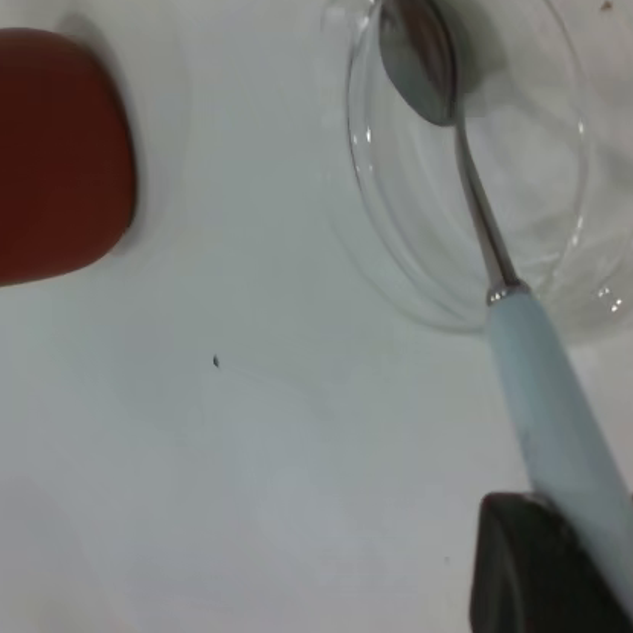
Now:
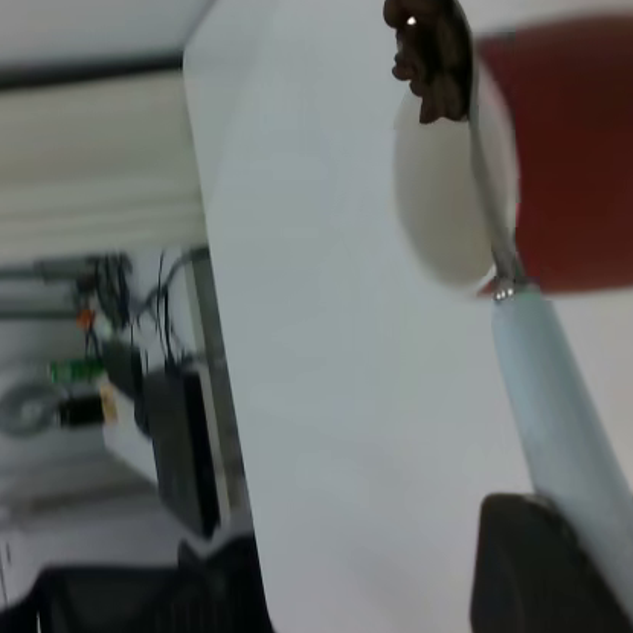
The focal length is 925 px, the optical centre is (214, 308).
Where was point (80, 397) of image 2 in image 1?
out of view
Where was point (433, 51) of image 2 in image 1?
moved
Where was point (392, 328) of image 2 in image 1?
[4, 365]
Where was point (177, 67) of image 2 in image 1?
out of view
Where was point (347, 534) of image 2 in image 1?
[23, 584]
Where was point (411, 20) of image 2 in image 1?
moved
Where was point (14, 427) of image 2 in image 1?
out of view
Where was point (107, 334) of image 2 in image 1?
out of view
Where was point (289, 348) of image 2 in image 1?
out of view
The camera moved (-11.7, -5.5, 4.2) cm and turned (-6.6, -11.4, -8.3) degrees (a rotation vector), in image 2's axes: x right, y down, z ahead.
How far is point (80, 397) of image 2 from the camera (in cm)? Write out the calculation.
Same point in image 1: out of view, so can't triangulate
Depth by eye ≈ 251.7 cm
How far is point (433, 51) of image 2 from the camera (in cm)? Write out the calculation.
Same point in image 1: it moved, so can't triangulate
Depth by eye ≈ 18.0 cm
